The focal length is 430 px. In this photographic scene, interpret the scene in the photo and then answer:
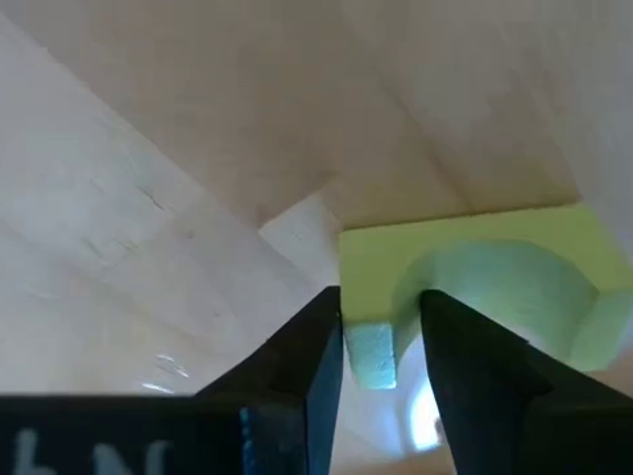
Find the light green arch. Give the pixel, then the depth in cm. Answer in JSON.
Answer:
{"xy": [488, 297], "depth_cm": 10.6}

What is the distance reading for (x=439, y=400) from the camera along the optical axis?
0.287 ft

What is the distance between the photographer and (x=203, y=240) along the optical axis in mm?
113

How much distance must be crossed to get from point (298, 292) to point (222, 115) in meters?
0.055

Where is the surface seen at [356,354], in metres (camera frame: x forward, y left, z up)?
(0.095, -0.009, -0.026)

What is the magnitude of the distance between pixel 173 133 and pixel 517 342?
0.080m

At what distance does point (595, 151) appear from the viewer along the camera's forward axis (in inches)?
3.57

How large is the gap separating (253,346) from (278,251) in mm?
44

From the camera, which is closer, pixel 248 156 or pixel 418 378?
pixel 248 156

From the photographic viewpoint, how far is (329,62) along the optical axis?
0.082 m

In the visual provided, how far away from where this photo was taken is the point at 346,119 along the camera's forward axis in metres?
0.089

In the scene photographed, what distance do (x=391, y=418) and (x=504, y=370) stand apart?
121mm

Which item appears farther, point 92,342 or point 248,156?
point 92,342

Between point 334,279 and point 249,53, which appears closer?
point 249,53

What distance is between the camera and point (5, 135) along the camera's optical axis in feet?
0.314

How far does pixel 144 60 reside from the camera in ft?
0.275

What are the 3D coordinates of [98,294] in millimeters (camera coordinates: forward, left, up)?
(127, 63, -17)

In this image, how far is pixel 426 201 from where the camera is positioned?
101 millimetres
